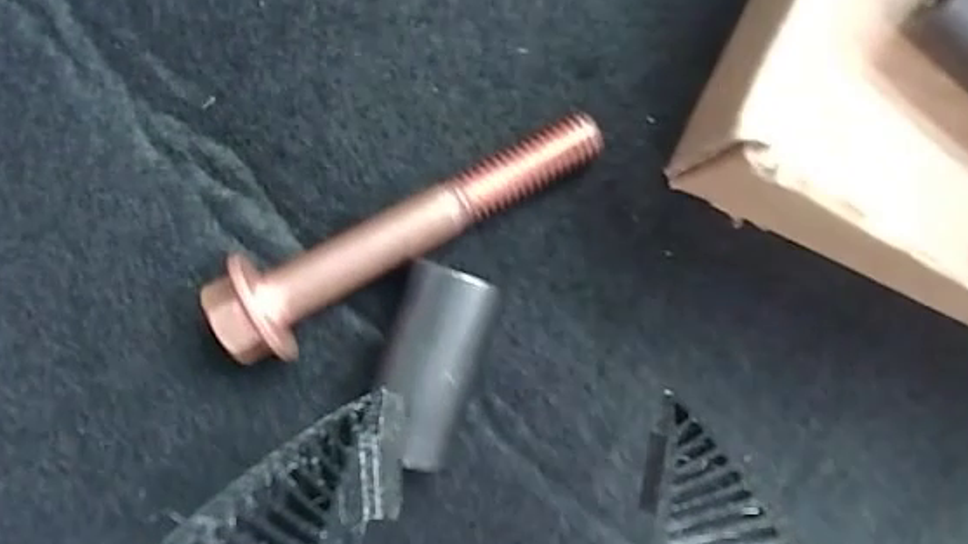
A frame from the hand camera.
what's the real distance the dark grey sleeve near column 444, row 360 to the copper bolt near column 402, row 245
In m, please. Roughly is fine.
approx 0.02 m

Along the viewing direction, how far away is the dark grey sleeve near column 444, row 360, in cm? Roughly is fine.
Approximately 13 cm.

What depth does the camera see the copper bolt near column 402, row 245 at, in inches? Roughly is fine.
About 5 in from the camera.

